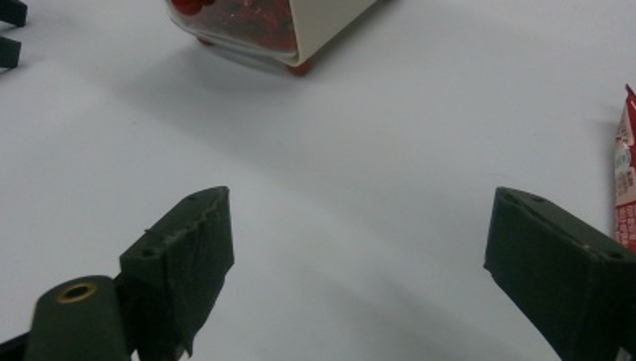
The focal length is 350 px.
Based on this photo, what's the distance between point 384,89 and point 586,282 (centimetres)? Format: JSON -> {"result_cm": 17}
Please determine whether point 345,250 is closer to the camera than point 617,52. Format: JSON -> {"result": true}
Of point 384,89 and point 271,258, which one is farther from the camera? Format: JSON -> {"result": "point 384,89"}
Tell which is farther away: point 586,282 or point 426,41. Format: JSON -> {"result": "point 426,41"}
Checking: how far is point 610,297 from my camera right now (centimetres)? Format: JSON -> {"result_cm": 6}
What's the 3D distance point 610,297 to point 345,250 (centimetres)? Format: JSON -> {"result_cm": 10}
